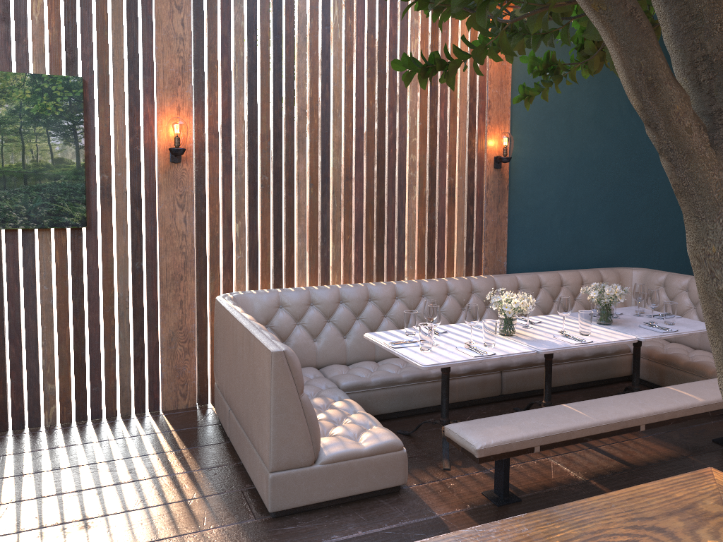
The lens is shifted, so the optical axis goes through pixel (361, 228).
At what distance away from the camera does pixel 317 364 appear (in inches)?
183

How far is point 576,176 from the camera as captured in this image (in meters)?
5.95

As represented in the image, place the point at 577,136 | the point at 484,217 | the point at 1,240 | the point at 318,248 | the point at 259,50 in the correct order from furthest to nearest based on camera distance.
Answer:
the point at 577,136
the point at 484,217
the point at 318,248
the point at 259,50
the point at 1,240

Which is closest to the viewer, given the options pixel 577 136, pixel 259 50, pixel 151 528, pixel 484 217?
pixel 151 528

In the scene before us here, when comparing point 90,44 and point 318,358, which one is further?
point 318,358

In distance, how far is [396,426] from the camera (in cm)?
427

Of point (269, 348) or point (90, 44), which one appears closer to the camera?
point (269, 348)

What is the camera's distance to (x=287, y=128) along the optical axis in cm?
474

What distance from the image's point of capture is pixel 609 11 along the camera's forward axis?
348mm

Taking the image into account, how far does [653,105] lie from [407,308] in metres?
4.69

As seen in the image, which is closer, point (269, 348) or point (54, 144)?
point (269, 348)

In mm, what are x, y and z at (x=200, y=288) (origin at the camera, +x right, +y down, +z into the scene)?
(-1176, 440, 4573)

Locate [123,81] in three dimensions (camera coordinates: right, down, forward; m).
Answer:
(-1.62, -1.01, 4.26)

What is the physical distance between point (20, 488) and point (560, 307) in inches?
133

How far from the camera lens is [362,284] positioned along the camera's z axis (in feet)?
16.2

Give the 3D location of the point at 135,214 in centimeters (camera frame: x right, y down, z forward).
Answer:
(-158, -10, 435)

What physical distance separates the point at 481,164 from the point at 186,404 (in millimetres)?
3106

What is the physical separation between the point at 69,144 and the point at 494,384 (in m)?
3.45

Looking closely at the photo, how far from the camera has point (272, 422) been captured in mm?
3031

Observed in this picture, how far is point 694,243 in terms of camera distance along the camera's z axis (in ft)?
1.32

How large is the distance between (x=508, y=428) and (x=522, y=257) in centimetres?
274

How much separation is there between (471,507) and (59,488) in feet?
7.25

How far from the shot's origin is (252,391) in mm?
3332
